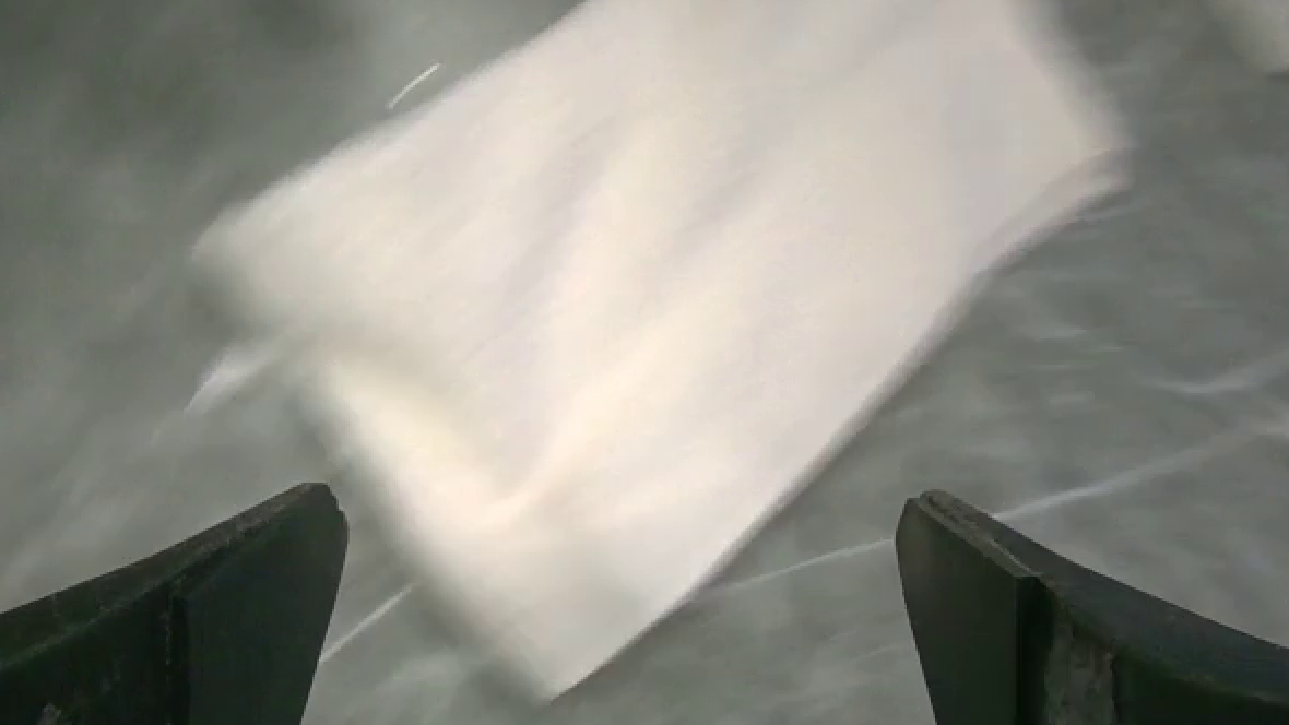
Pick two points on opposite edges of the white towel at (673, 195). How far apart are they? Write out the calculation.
Physical span ≈ 16.3 cm
Edge pixels: (546, 32), (855, 427)
Span in the image = √((855 − 546)² + (427 − 32)²) = 502 px
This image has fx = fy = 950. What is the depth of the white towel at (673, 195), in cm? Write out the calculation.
Depth = focal length × physical span ÷ span in the image = 950 × 16.3 ÷ 502 = 30.8 cm
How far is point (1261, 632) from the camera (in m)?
0.355
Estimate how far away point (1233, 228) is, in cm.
37.9
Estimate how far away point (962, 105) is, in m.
0.330
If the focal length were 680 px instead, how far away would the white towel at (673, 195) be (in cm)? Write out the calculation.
Depth = focal length × physical span ÷ span in the image = 680 × 16.3 ÷ 502 = 22.1 cm
